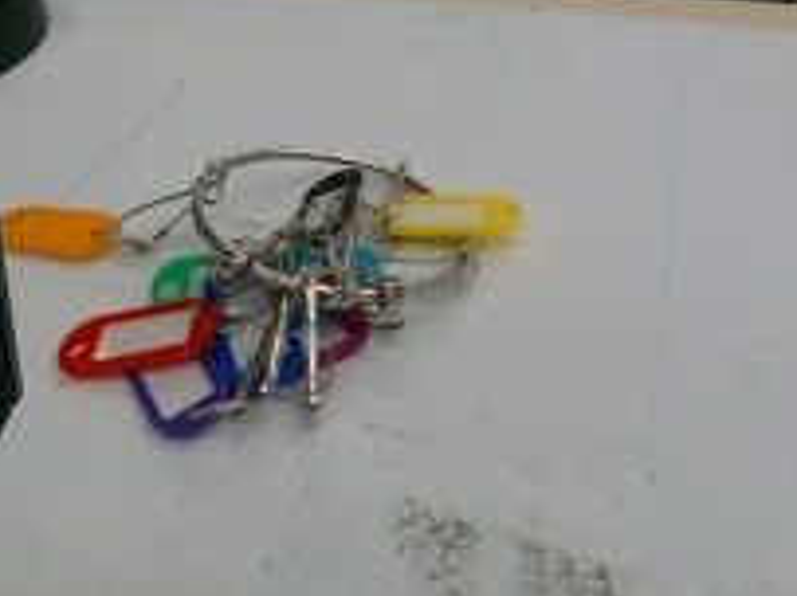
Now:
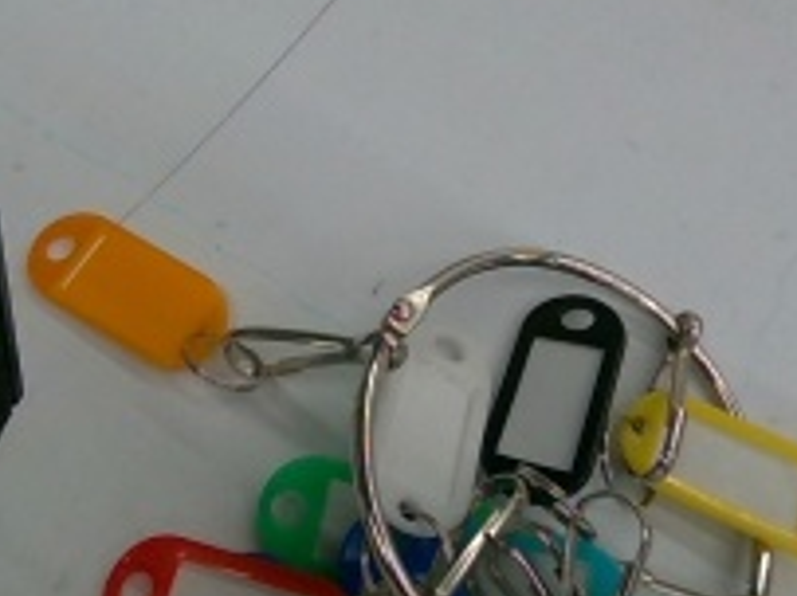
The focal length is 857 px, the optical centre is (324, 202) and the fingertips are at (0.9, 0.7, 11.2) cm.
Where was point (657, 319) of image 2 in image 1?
[386, 173]
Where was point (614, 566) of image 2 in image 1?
[370, 252]
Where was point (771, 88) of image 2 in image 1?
[444, 77]
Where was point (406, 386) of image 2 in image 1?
[233, 220]
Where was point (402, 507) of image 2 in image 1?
[234, 240]
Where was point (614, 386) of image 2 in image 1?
[357, 196]
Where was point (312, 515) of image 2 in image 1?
[183, 283]
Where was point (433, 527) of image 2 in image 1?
[250, 245]
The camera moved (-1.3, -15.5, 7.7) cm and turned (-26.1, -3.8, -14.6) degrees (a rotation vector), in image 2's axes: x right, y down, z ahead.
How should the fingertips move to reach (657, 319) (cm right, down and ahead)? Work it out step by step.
In image 1: (386, 173)
Lens distortion: small
Corrected for the turn = (386, 173) rotated by (26.1, 3.8, 14.6) degrees = (516, -223)
Parallax in y = -223 − 319 = -542 px
Pixels from centre = -223 − 202 = -425 px
Depth = (focal length × move down − pixels from centre × move ahead) ÷ parallax = (857 × (-15.5) − (-425) × 7.7) ÷ (-542) = (-13283.5 − (-3272.5)) ÷ (-542) = -10011 ÷ (-542) = 18.5 cm
Right of the camera = (x − centre x) × depth ÷ focal length = (657 − 324) × 18.5 ÷ 857 = 7.2 cm
Down from the camera = (y − centre y) × depth ÷ focal length = (319 − 202) × 18.5 ÷ 857 = 2.5 cm
Offset = (right, down, depth) − fingertips = (7.2, 2.5, 18.5) − (0.9, 0.7, 11.2) = (6.3, 1.8, 7.3) cm
Between the fingers? no
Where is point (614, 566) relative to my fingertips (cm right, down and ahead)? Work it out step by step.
In image 1: (370, 252)
Lens distortion: small
Corrected for the turn = (370, 252) rotated by (26.1, 3.8, 14.6) degrees = (471, -135)
Parallax in y = -135 − 566 = -701 px
Pixels from centre = -135 − 202 = -337 px
Depth = (focal length × move down − pixels from centre × move ahead) ÷ parallax = (857 × (-15.5) − (-337) × 7.7) ÷ (-701) = (-13283.5 − (-2594.9)) ÷ (-701) = -10688.6 ÷ (-701) = 15.2 cm
Right of the camera = (x − centre x) × depth ÷ focal length = (614 − 324) × 15.2 ÷ 857 = 5.1 cm
Down from the camera = (y − centre y) × depth ÷ focal length = (566 − 202) × 15.2 ÷ 857 = 6.5 cm
Offset = (right, down, depth) − fingertips = (5.1, 6.5, 15.2) − (0.9, 0.7, 11.2) = (4.2, 5.8, 4.0) cm
Between the fingers? no
